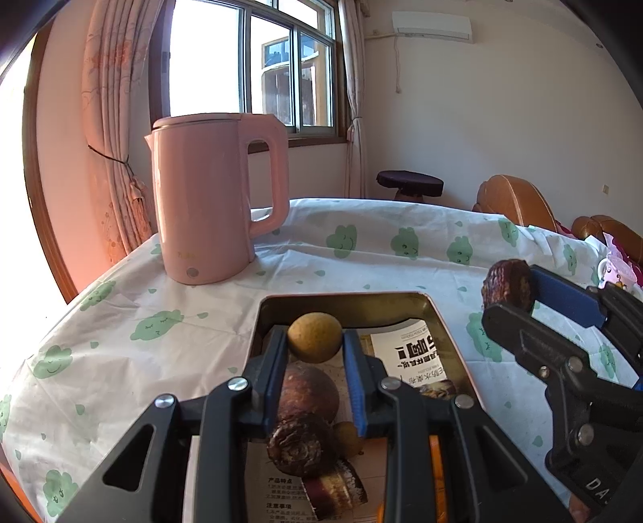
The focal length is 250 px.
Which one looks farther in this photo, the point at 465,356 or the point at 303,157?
the point at 303,157

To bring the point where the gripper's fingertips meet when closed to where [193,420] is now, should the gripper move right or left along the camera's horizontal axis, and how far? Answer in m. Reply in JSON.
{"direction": "left", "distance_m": 0.039}

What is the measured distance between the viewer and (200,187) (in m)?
0.250

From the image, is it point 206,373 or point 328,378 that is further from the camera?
point 206,373

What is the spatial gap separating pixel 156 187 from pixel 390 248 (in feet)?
1.093

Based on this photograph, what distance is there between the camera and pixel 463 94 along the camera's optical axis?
1.522m

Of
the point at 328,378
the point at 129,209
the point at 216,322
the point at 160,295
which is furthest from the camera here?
the point at 129,209

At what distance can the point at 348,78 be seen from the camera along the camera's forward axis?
164.8 cm

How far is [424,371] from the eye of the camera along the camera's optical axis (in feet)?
0.587

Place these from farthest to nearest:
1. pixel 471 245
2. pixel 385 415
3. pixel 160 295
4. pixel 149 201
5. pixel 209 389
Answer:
pixel 149 201, pixel 471 245, pixel 160 295, pixel 209 389, pixel 385 415

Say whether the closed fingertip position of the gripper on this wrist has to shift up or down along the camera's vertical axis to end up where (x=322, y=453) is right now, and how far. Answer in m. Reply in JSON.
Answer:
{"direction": "down", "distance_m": 0.051}

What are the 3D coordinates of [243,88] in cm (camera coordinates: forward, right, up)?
(103.7, -39.7, 103.9)

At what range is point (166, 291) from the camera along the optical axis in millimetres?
281

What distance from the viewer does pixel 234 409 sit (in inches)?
2.60

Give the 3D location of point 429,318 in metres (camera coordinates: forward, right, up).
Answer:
(0.197, 0.101, -0.038)

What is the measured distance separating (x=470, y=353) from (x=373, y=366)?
169 mm

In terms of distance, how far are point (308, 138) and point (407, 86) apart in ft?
4.243

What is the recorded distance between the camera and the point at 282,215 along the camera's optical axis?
325mm

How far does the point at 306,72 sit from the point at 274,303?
81.46 inches

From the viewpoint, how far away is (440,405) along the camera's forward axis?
0.068m

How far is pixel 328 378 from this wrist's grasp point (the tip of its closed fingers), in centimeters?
3.4

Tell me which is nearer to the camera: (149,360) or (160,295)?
(149,360)

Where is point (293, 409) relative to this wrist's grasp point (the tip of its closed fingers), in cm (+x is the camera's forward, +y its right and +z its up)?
(-0.7, -1.1, -4.1)

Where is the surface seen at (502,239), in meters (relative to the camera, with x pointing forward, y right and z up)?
(0.325, 0.320, 0.061)

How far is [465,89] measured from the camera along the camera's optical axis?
1.482 meters

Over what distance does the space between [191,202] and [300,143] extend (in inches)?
58.93

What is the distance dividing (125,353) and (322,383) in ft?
0.652
